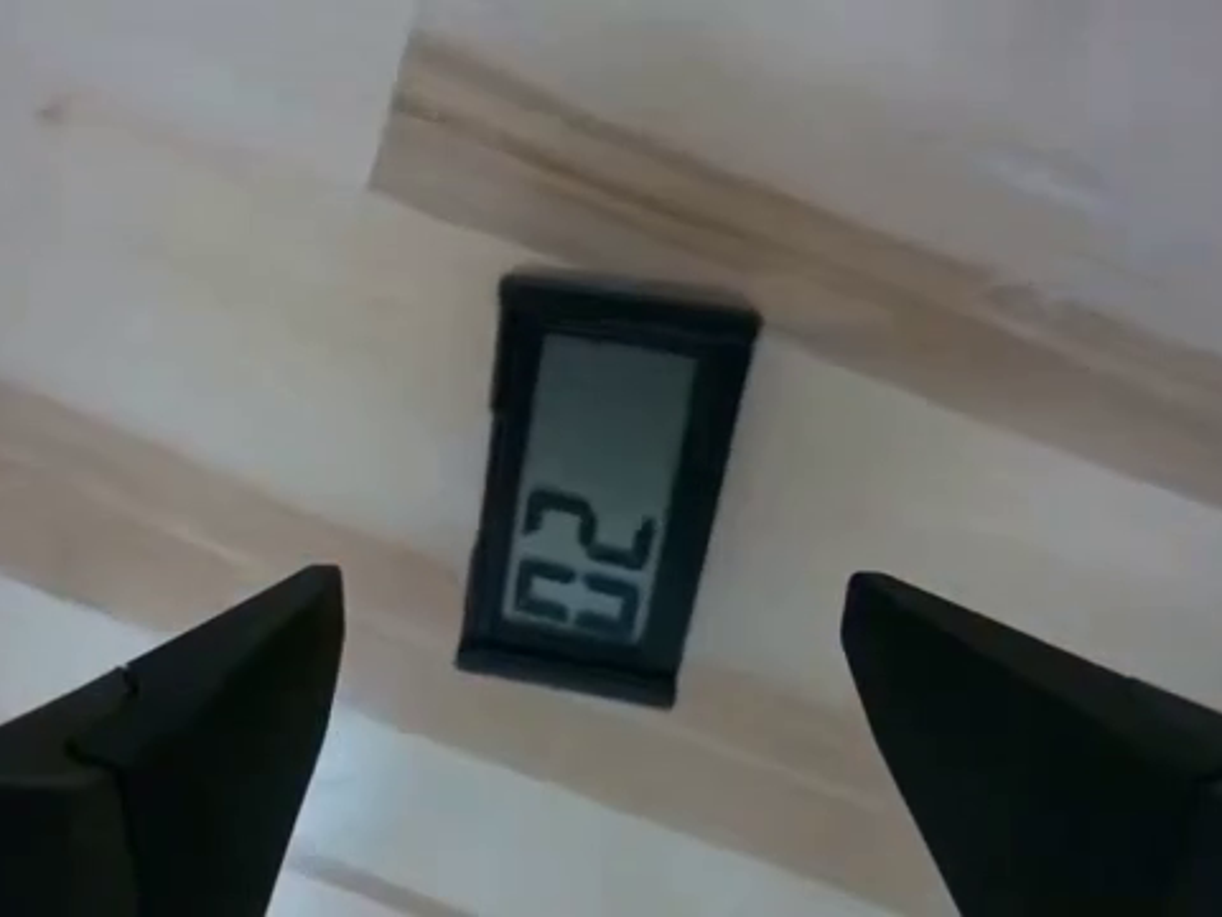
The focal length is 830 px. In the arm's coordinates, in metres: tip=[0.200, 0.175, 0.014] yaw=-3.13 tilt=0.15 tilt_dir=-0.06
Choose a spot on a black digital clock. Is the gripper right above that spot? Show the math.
Black digital clock: pixel (602, 485)
Where the gripper would land: (605, 542)
Offset right in the image: about -0.001 m
Offset up in the image: about 0.009 m
Image right, in the arm's axes = (cos(yaw), sin(yaw)) = (cos(-3.13), sin(-3.13)) = (-1.000, -0.012)
Image up, in the arm's axes = (-sin(yaw), cos(yaw)) = (0.012, -1.000)
Move = offset right * image right + offset up * image up = -0.001 * (-1.000, -0.012) + 0.009 * (0.012, -1.000) = (0.001, -0.009) m
Target = tip + move = (0.200, 0.175) + (0.001, -0.009) = (0.201, 0.166) m
Distance to move = sqrt(0.001^2 + (-0.009)^2) = 0.009 m
Lined up (within 0.02 m)? 0.009 < 0.02, so yes
